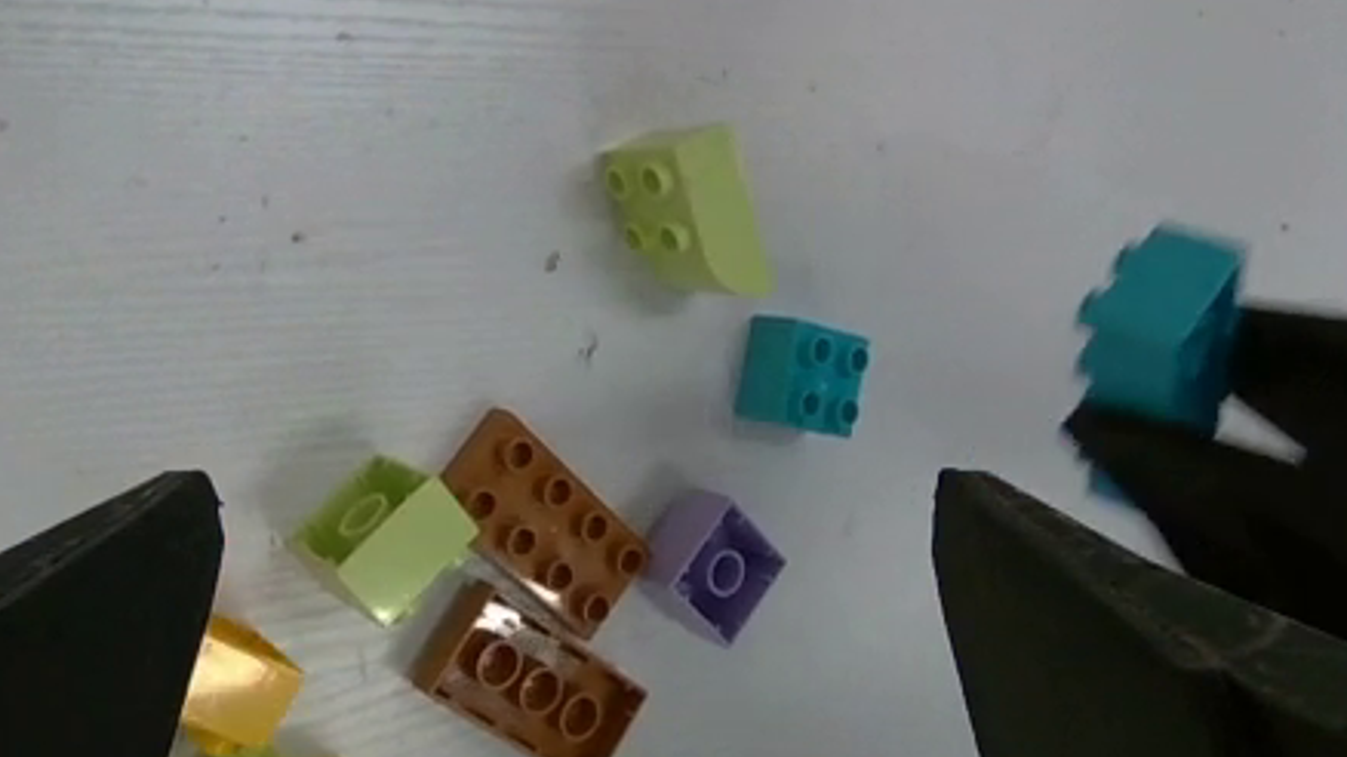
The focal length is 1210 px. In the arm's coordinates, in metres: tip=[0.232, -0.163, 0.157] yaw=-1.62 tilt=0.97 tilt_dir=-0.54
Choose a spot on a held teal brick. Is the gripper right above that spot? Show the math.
Held teal brick: at (1170, 324)
Spot straight below the gripper: (214, 401)
Offset right in the picture: about 0.150 m
Offset up in the picture: about 0.016 m
Picture right, in the arm's axes = (cos(yaw), sin(yaw)) = (cos(-1.62), sin(-1.62)) = (-0.049, -0.999)
Picture up, in the arm's axes = (-sin(yaw), cos(yaw)) = (0.999, -0.049)
Move = offset right * picture right + offset up * picture up = 0.150 * (-0.049, -0.999) + 0.016 * (0.999, -0.049) = (0.009, -0.151) m
Goal = tip + move = (0.232, -0.163) + (0.009, -0.151) = (0.241, -0.314) m
Length of the move = sqrt(0.009^2 + (-0.151)^2) = 0.151 m
Lined up (within 0.02 m)? 0.151 >= 0.02, so no
